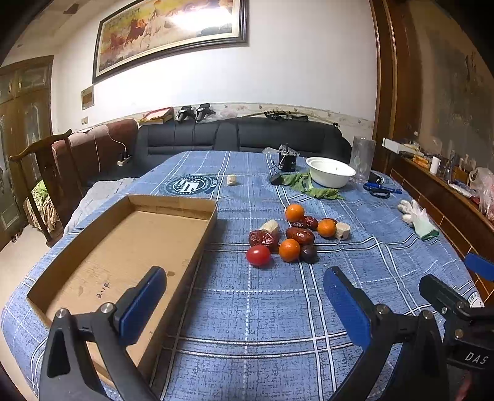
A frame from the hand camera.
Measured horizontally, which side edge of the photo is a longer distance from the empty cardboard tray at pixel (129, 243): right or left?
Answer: right
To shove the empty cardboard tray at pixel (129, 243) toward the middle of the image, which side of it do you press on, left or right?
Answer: left
